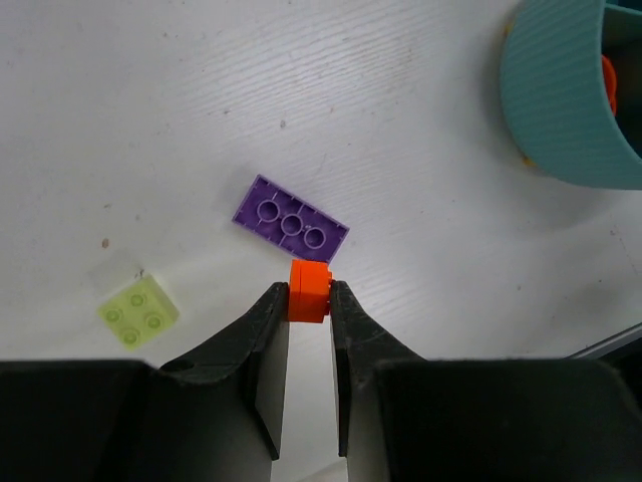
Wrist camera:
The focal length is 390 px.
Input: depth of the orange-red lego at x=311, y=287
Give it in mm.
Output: 130 mm
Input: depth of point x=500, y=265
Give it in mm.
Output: 288 mm
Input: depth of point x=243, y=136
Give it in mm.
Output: 240 mm
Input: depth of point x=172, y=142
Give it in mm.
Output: 233 mm
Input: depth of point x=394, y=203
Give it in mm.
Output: 265 mm
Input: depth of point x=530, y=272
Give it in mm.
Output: 294 mm
